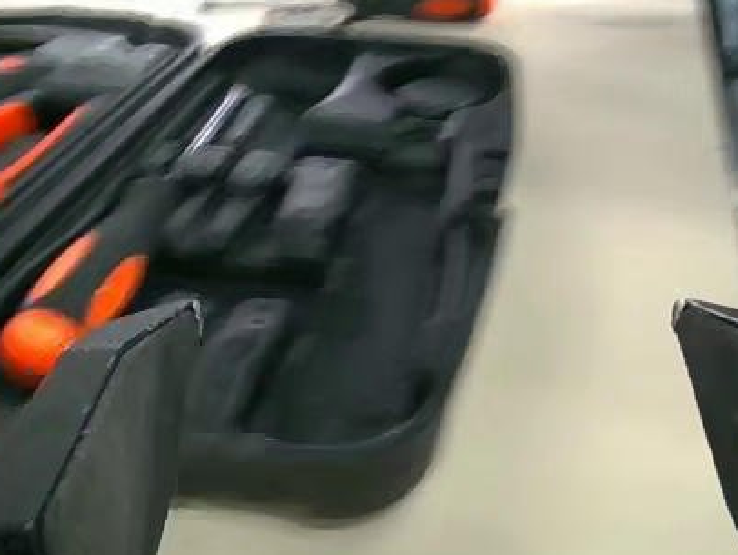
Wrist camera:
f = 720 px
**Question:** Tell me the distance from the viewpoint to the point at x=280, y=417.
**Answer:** About 178 millimeters.

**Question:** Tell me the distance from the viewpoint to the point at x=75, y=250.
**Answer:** About 212 millimeters.

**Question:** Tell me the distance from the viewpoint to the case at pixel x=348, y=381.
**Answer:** About 187 millimeters.

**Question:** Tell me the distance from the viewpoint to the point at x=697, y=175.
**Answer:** About 288 millimeters.

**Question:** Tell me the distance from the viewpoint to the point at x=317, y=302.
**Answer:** About 216 millimeters.

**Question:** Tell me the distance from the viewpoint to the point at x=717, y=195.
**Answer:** About 275 millimeters.

